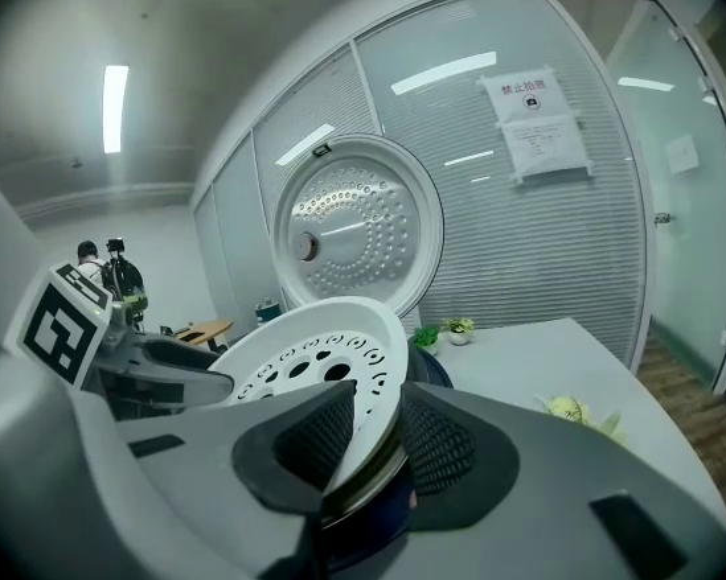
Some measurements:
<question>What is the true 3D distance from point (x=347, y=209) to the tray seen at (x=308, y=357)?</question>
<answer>Just about 190 mm.</answer>
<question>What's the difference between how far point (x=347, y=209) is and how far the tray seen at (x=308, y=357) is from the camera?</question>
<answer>Point (x=347, y=209) is 65 mm farther back.</answer>
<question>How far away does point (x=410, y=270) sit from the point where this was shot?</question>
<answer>Close to 234 mm.</answer>
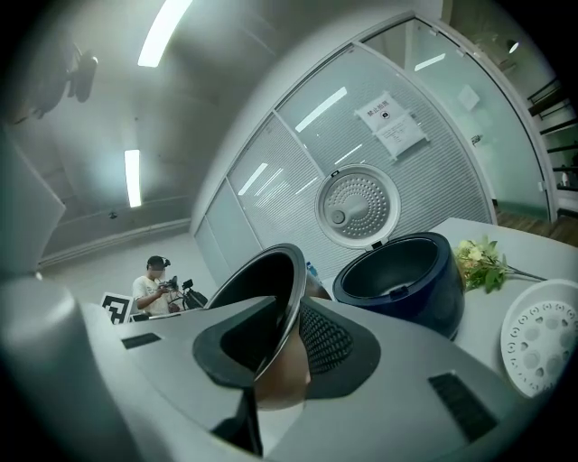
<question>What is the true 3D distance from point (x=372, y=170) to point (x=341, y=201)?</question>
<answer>Just about 139 mm.</answer>
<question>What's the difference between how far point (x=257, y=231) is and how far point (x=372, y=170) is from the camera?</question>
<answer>Point (x=257, y=231) is 1341 mm farther back.</answer>
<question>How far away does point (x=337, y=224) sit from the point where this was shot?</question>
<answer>Close to 443 mm.</answer>
